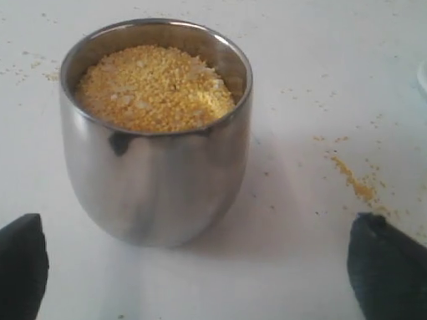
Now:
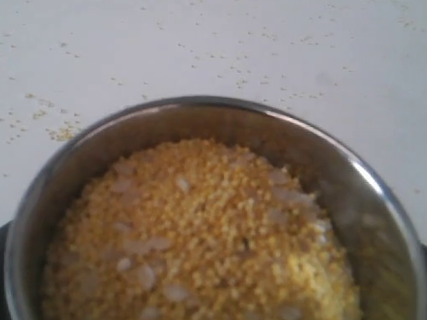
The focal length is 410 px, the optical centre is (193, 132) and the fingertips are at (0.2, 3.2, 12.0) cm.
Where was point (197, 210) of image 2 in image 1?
[149, 74]
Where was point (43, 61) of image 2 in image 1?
[30, 27]
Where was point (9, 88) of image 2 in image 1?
[8, 48]
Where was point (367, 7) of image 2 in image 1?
out of view
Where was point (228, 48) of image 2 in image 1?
[174, 7]
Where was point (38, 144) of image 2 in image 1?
[39, 84]
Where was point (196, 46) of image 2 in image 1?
[148, 8]
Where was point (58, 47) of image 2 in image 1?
[39, 16]
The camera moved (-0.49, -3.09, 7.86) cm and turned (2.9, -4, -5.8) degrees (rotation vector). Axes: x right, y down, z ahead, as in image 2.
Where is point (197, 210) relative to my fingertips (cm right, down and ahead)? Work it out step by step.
Match in image 1: (149, 74)
Lens distortion: small
Without the rotation = (149, 74) rotated by (-2.9, 4, 5.8) degrees = (183, 93)
Disparity in y = 93 - 210 = -117 px
Pixels from centre = 93 - 132 = -39 px
Depth = (focal length * move down - pixels from centre * move ahead) / disparity = (410 * (-3.09) - (-39) * 7.86) / (-117) = (-1266.9 - (-306.54)) / (-117) = -960.36 / (-117) = 8.2 cm
Right of the camera = (x - centre x) * depth / focal length = (197 - 193) * 8.2 / 410 = 0.1 cm
Down from the camera = (y - centre y) * depth / focal length = (210 - 132) * 8.2 / 410 = 1.6 cm
From the fingertips = (right, down, depth) - fingertips = (0.1, 1.6, 8.2) - (0.2, 3.2, 12.0) = (-0.1, -1.6, -3.8) cm
Between the fingers? no
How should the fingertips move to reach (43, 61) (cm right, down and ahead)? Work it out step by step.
Match in image 1: (30, 27)
Lens distortion: small
Without the rotation = (30, 27) rotated by (-2.9, 4, 5.8) degrees = (74, 37)
Disparity in x = 74 - 43 = 31 px
Pixels from centre = 74 - 193 = -119 px
Depth = (focal length * move right - pixels from centre * move ahead) / disparity = (410 * (-0.49) - (-119) * 7.86) / 31 = (-200.9 - (-935.34)) / 31 = 734.44 / 31 = 23.7 cm
Right of the camera = (x - centre x) * depth / focal length = (43 - 193) * 23.7 / 410 = -8.7 cm
Down from the camera = (y - centre y) * depth / focal length = (61 - 132) * 23.7 / 410 = -4.1 cm
From the fingertips = (right, down, depth) - fingertips = (-8.7, -4.1, 23.7) - (0.2, 3.2, 12.0) = (-8.9, -7.3, 11.7) cm
Between the fingers? no
